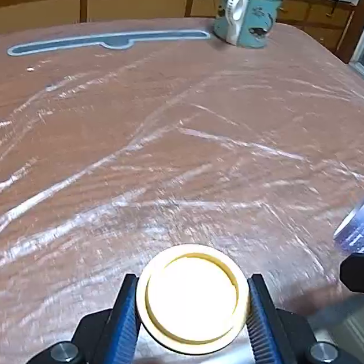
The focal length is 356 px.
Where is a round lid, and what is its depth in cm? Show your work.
Location: (193, 308)
Edges: (137, 300), (248, 300)
Apparent span = 248 - 137 = 111 px
Physical span: about 3.4 cm
Depth = focal length * physical span / apparent span = 356 * 3.4 / 111 = 10.9 cm
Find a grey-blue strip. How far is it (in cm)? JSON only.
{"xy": [109, 42], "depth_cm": 40.4}
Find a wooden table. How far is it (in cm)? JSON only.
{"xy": [80, 149], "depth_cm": 27.5}
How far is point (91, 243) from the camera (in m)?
0.223
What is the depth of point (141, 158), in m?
0.280
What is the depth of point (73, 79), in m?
0.339
